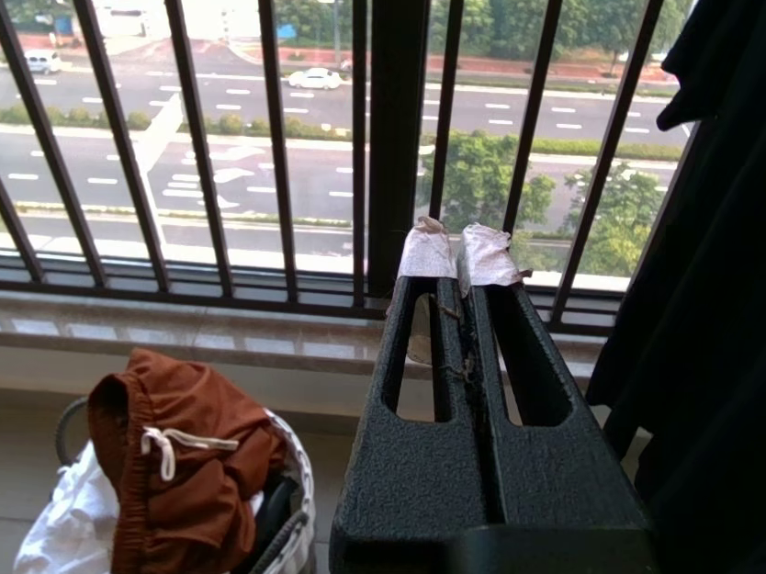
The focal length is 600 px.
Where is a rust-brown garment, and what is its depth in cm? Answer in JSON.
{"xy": [186, 520], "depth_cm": 76.9}
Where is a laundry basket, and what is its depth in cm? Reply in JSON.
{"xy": [288, 558], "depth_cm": 80.9}
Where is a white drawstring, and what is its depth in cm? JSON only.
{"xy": [195, 442], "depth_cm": 80.9}
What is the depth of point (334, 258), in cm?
117.6
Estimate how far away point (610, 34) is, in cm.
81.2
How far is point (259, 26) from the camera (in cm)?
82.3
